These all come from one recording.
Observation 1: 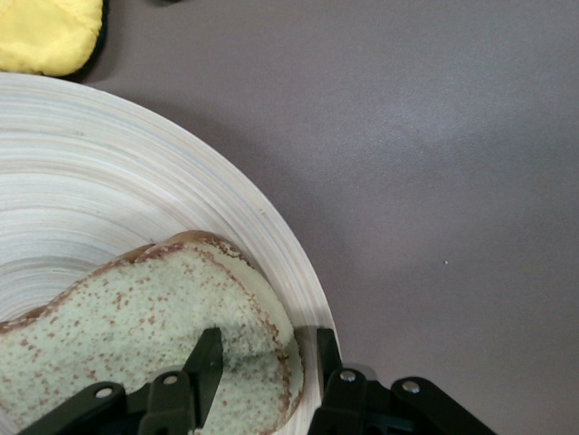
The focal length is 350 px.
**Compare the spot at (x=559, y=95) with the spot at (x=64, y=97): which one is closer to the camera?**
the spot at (x=64, y=97)

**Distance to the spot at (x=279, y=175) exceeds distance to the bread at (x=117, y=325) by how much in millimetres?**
37 millimetres

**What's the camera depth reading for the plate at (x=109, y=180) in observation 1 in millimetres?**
159 millimetres

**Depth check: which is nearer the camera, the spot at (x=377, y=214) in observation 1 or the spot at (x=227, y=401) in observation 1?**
the spot at (x=227, y=401) in observation 1

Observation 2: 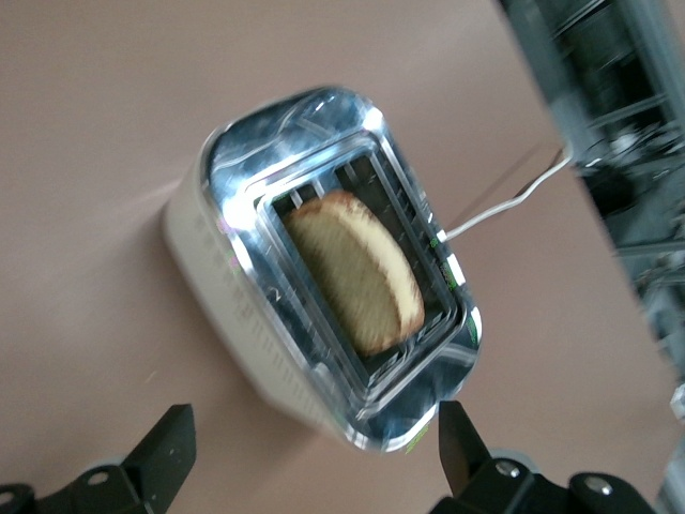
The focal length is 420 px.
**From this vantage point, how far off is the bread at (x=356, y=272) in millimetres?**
261 millimetres

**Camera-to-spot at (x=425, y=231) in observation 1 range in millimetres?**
199 millimetres

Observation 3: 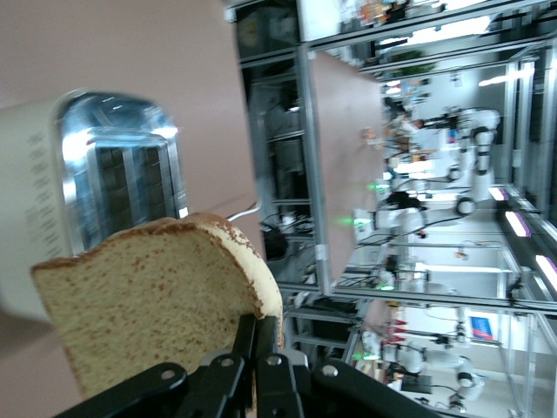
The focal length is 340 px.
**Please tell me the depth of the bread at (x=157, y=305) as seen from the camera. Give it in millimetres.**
163 millimetres

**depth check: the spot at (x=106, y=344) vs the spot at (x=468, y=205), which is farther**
the spot at (x=468, y=205)

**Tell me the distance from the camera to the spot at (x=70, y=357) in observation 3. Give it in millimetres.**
187 millimetres

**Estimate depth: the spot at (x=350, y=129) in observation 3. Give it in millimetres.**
2039 millimetres

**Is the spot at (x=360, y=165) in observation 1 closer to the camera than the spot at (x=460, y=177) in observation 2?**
yep

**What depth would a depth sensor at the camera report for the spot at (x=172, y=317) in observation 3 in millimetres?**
162 millimetres

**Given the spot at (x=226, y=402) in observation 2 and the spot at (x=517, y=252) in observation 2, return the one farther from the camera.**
the spot at (x=517, y=252) in observation 2

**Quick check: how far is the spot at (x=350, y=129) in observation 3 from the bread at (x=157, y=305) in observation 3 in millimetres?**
2009 millimetres

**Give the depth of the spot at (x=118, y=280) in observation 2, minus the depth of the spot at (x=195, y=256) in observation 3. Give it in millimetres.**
208 millimetres

